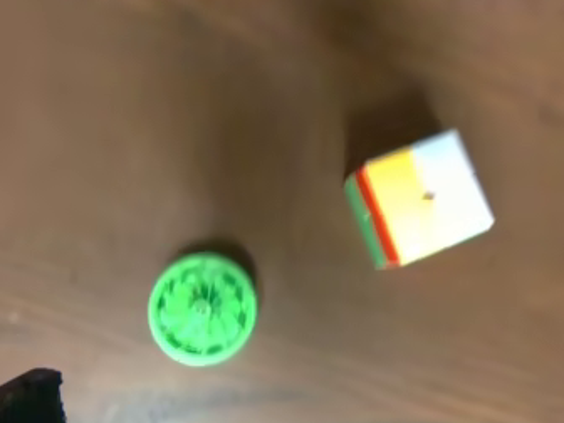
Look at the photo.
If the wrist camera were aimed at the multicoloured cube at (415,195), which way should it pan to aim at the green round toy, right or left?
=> left
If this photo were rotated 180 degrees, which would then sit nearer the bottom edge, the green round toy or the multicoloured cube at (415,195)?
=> the multicoloured cube
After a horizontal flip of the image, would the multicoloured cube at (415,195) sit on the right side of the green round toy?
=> no
